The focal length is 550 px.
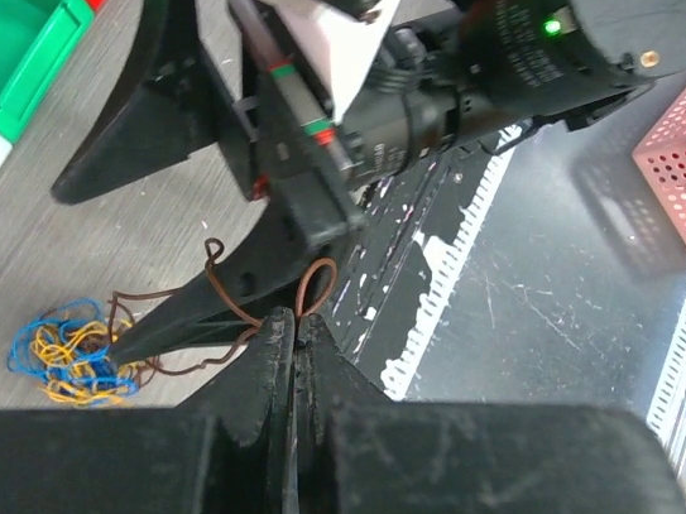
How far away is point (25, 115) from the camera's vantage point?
379 millimetres

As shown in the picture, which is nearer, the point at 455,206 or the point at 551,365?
the point at 455,206

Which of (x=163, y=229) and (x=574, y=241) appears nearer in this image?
(x=163, y=229)

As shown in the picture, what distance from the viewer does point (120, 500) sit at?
0.099ft

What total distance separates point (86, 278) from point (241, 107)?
27.9cm

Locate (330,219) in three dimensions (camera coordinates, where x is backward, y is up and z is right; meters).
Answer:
(-0.153, 0.011, -0.004)

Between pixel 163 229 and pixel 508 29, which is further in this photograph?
pixel 163 229

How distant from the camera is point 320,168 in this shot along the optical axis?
156 mm

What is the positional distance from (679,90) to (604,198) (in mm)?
219

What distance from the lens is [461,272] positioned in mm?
591

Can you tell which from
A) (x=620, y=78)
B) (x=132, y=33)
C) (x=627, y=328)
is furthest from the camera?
(x=627, y=328)

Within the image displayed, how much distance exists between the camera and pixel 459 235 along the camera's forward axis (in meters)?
0.592

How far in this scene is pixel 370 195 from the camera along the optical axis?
551mm

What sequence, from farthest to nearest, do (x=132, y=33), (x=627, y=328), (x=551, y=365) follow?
(x=627, y=328), (x=551, y=365), (x=132, y=33)

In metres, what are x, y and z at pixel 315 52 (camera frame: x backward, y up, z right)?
(-0.160, 0.060, -0.008)

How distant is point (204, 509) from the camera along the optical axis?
37 mm

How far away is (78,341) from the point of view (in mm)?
403

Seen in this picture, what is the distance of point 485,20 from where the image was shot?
7.12 inches

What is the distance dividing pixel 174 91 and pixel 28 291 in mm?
273

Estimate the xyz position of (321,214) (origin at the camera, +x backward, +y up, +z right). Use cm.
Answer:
(-15.3, 1.2, -0.6)

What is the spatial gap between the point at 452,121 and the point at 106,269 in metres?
0.325

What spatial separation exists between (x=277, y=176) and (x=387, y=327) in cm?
37.8

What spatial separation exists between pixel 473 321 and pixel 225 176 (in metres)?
0.302
